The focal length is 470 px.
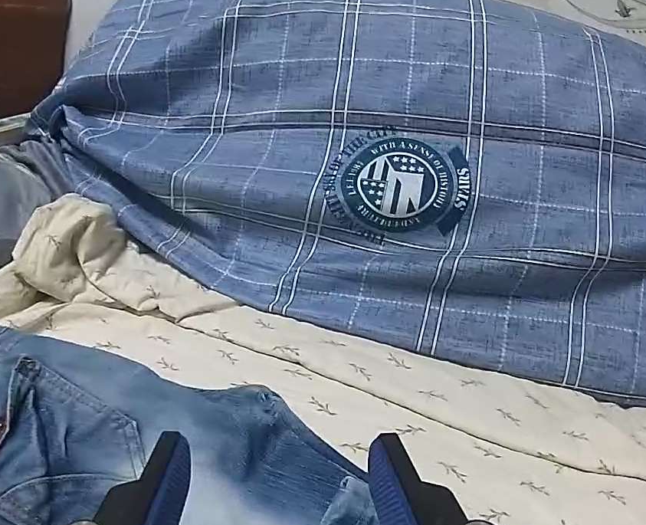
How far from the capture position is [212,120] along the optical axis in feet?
1.886

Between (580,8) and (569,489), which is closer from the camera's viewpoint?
(569,489)

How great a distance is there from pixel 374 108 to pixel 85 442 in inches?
17.55

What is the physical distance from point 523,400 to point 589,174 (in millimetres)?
261

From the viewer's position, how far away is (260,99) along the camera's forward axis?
560 mm

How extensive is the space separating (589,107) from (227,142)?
17.17 inches

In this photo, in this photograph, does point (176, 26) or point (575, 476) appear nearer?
point (575, 476)

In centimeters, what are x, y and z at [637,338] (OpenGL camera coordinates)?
(33.8, -6.9, -41.7)

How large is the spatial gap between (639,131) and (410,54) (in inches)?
11.22

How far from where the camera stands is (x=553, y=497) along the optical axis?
0.955 feet

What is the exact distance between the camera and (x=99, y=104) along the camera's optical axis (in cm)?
57.7

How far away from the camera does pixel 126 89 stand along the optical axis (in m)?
0.568

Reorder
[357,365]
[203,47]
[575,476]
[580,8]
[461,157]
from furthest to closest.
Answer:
1. [580,8]
2. [203,47]
3. [461,157]
4. [357,365]
5. [575,476]

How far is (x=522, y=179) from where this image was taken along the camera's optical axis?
48.1cm

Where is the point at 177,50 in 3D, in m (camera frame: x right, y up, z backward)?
(-0.181, 0.282, -0.551)

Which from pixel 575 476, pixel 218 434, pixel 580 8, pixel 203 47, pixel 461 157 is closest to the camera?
pixel 218 434

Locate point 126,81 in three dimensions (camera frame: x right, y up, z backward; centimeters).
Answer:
(-25.5, 25.0, -56.0)

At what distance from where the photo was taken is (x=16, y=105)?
840 millimetres

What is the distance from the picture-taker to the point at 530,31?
49.1 centimetres

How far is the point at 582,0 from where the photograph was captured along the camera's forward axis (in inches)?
25.01

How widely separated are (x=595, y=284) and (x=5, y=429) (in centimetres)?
52.8

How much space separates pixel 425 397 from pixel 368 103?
0.328 m
